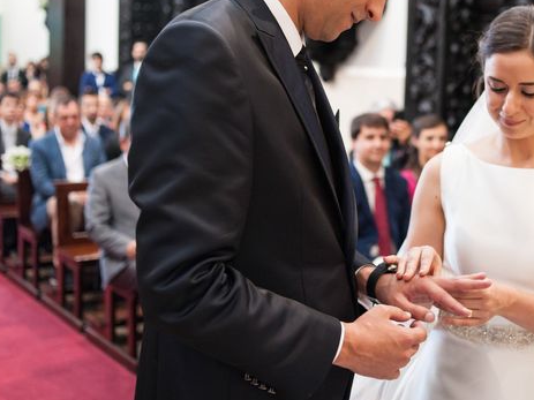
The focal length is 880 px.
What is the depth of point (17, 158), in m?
7.180
